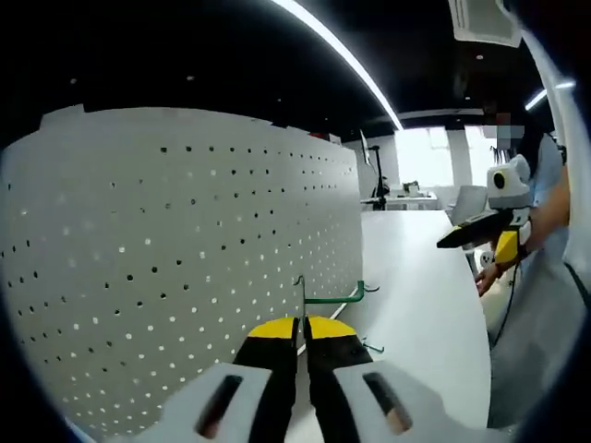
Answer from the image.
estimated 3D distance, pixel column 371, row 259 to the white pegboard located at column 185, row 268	0.671 meters
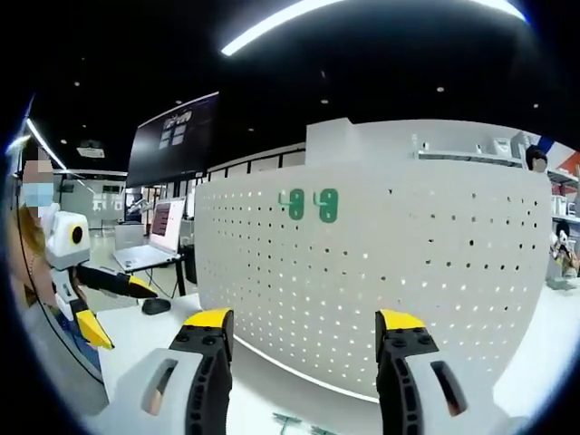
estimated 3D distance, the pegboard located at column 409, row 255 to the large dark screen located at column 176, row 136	0.850 meters
